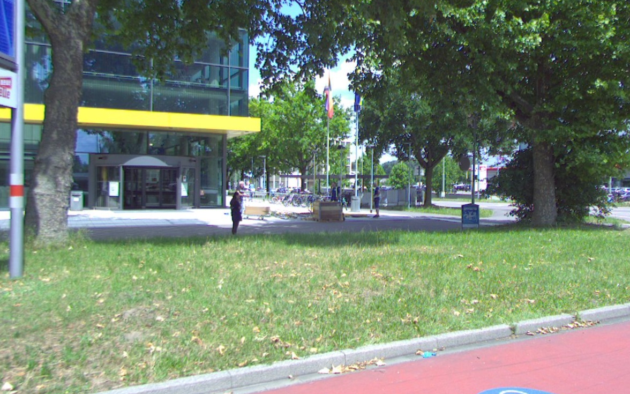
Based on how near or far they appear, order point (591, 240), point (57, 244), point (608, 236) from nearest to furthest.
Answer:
1. point (57, 244)
2. point (591, 240)
3. point (608, 236)

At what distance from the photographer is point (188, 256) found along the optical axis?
9.40m

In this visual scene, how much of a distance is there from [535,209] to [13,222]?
49.9 feet

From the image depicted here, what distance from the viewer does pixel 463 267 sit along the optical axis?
26.1 ft

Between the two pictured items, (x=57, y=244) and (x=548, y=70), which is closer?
(x=57, y=244)

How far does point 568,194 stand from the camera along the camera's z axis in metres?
17.4

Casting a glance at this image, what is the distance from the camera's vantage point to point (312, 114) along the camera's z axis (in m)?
64.1

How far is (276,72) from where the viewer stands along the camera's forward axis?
13.9 meters

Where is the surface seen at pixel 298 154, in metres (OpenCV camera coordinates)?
(-1.92, -4.93, 63.66)

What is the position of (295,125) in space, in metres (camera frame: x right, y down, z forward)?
(-2.13, -7.86, 60.68)

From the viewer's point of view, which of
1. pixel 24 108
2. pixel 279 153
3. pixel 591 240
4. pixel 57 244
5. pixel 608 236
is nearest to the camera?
pixel 24 108

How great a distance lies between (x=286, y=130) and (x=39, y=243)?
1919 inches

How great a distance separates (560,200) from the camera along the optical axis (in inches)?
710

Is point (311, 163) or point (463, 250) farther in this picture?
point (311, 163)

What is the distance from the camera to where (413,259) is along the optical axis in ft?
28.1

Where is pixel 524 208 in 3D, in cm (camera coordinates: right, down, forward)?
(739, 37, 1847)

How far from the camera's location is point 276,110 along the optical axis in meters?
59.5

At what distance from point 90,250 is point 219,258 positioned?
8.49ft

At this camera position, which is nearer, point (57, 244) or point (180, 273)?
point (180, 273)

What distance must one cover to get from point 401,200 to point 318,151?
721 inches

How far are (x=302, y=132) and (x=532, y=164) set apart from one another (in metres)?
42.3

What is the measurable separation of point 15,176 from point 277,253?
422cm

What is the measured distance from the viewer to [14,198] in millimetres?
7468
